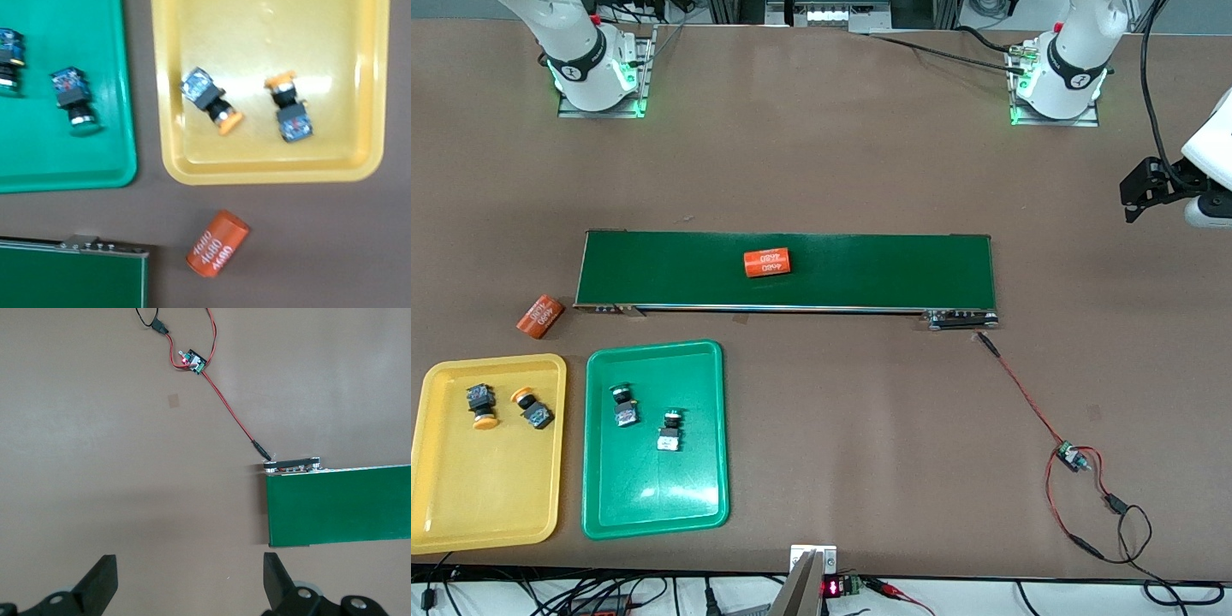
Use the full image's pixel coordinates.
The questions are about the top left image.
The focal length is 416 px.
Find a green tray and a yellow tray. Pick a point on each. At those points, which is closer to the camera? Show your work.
Green tray: at (37, 167), depth ≈ 55.3 cm
Yellow tray: at (261, 23), depth ≈ 49.0 cm
Depths: 49.0 < 55.3
Closer to the camera: yellow tray
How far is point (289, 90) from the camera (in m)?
0.479
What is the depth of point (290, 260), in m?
0.548
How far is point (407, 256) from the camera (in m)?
0.533
